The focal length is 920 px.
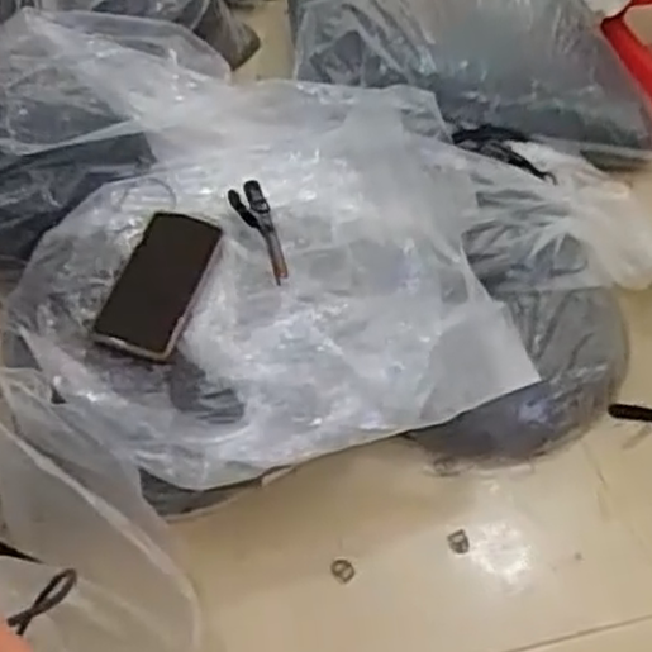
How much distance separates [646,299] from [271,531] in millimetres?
568

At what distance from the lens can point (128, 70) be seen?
3.405ft

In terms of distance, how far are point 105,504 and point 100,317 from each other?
16.5 centimetres

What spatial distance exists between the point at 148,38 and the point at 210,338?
0.483 meters

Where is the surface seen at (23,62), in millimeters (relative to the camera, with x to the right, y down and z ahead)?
(-344, -299, 996)

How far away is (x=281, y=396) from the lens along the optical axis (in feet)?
2.623

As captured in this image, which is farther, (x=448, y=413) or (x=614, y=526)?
(x=614, y=526)

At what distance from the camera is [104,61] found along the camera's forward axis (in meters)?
1.035

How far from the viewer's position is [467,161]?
112.2 centimetres

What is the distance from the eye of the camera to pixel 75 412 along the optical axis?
79.5 centimetres

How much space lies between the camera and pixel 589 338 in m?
1.024

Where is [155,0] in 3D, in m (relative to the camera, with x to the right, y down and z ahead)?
(-0.230, -0.437, 1.182)

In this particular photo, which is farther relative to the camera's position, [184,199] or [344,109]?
[344,109]

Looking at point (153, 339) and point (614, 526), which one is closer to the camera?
point (153, 339)

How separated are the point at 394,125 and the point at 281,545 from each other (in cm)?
49.7

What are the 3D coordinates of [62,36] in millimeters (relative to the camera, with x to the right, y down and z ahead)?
(-313, -344, 1041)

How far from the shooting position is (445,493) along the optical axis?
96.8cm

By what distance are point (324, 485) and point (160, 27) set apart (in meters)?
0.603

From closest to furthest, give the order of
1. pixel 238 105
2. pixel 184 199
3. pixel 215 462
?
pixel 215 462, pixel 184 199, pixel 238 105

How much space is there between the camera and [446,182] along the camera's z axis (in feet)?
3.510

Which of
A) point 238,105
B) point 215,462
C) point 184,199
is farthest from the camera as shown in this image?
point 238,105

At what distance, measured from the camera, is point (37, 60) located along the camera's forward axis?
100.0 centimetres

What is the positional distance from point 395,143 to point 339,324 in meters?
0.318
